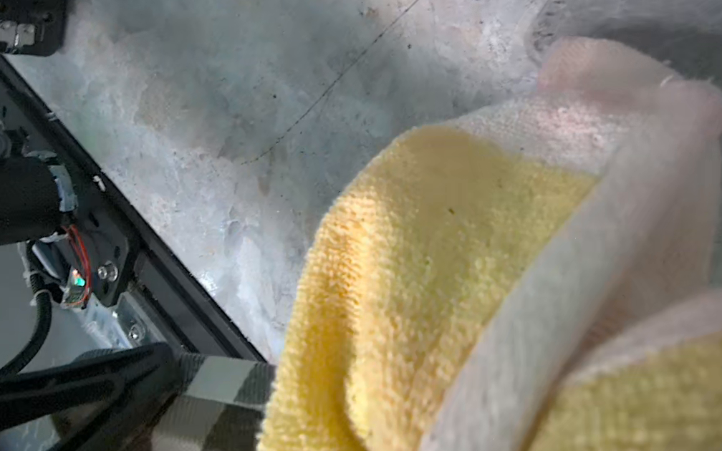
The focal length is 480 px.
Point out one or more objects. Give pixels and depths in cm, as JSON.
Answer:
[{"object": "case", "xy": [210, 427], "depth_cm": 15.1}, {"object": "yellow cloth", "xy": [443, 292], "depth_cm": 7.8}]

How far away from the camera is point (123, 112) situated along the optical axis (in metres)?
0.40

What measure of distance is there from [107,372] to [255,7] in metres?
0.22

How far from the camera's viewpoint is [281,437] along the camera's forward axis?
0.302ft

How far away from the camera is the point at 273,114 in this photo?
30.8 centimetres

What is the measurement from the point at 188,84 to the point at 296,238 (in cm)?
13.1

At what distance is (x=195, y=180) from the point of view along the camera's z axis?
361 millimetres

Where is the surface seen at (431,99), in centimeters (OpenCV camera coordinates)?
(3.8, -6.0, 24.0)

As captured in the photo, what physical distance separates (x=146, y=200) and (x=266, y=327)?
14.2 centimetres

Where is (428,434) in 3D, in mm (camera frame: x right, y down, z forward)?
(10, 26, 65)

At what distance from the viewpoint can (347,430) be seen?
86 millimetres

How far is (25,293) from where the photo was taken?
52.7 centimetres

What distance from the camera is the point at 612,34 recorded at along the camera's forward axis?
0.16 metres

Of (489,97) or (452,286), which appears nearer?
(452,286)

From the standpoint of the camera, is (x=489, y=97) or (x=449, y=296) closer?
(x=449, y=296)

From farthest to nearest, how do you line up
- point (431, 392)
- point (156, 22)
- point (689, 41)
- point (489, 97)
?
point (156, 22), point (489, 97), point (689, 41), point (431, 392)

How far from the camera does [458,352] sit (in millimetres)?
71
